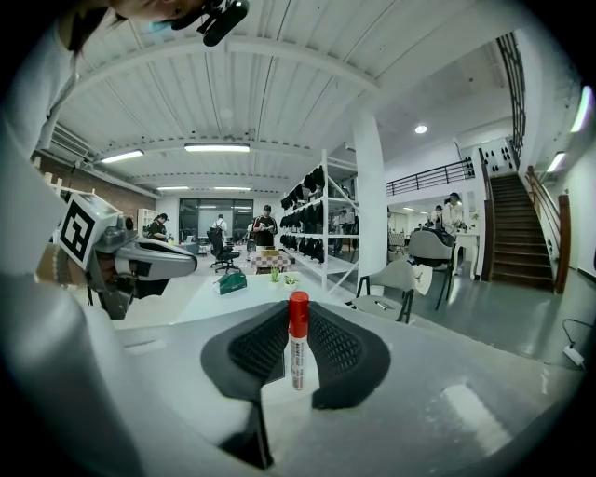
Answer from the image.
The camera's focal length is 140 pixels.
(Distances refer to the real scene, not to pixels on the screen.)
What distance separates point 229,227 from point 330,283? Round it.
The distance is about 364 centimetres.
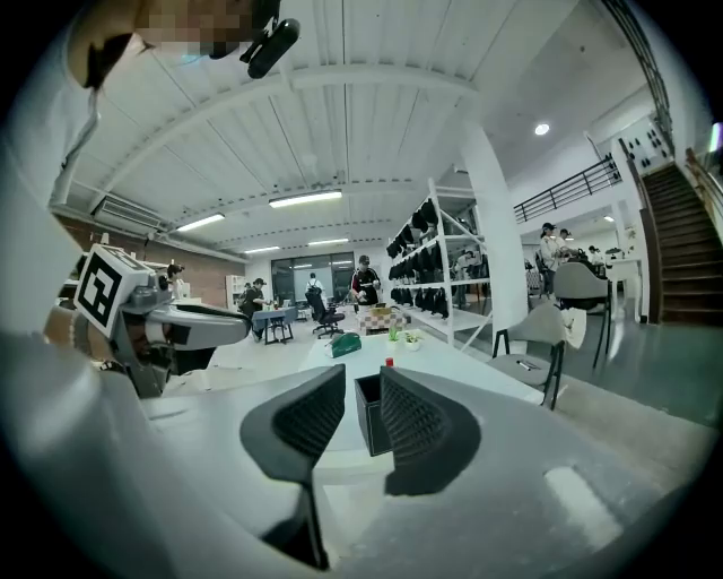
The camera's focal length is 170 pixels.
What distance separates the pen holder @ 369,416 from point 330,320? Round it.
The distance is about 342 centimetres.
